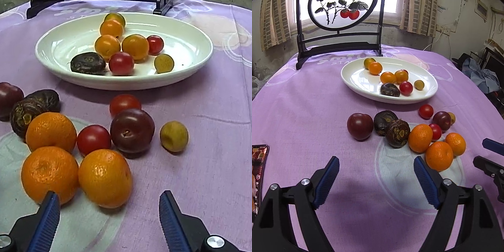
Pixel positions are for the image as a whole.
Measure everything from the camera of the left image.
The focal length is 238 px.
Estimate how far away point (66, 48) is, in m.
0.361
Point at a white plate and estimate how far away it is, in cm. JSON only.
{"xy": [190, 67], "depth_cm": 24.1}
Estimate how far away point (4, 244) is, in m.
0.072
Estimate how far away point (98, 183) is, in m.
0.157
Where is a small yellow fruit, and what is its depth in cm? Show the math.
Pixel: (174, 136)
Endpoints: (174, 120), (174, 154)
Span in the image = 154 - 120 = 34 px
Real span ≈ 2.9 cm
Distance from the camera = focal length * real span / span in the image = 238 * 2.9 / 34 = 20.3 cm
